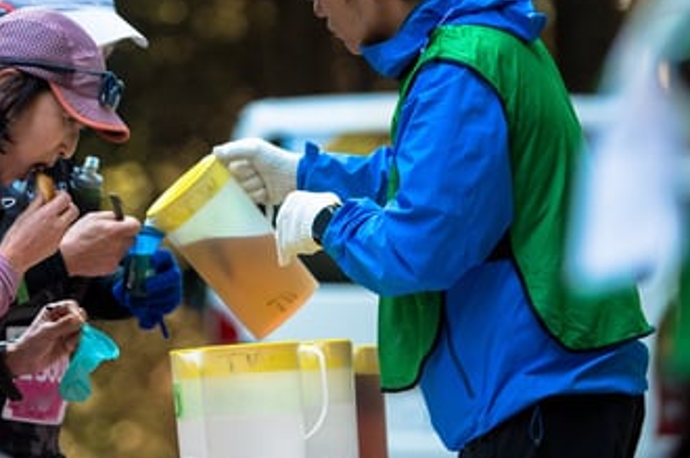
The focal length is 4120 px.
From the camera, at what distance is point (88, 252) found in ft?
26.9

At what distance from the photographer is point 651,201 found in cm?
382

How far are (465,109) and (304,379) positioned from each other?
0.72 m

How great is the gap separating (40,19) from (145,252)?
0.90m

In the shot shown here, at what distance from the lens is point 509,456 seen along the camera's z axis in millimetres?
7403

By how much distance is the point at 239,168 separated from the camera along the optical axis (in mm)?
8507

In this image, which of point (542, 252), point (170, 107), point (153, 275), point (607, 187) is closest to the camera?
point (607, 187)

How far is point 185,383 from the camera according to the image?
7797mm

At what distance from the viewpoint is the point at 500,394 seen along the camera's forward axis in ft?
24.2

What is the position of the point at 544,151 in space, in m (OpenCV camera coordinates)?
(0.36, -0.14, 7.53)

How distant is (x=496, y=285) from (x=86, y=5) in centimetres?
165

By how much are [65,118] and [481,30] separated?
0.92m

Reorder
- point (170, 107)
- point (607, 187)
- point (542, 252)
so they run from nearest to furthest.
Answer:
1. point (607, 187)
2. point (542, 252)
3. point (170, 107)

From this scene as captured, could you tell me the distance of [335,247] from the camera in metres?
7.73

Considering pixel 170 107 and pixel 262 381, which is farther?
pixel 170 107

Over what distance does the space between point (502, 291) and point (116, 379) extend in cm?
2075

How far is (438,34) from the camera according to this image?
7713mm

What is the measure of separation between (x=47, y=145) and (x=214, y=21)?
64.2ft

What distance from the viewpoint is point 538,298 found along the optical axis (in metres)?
7.37

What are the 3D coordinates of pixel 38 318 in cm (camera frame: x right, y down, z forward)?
(-60, 18, 806)

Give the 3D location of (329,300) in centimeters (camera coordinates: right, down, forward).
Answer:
(-6, 25, 1450)

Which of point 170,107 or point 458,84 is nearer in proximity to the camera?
point 458,84

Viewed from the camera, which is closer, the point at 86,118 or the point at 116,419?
the point at 86,118
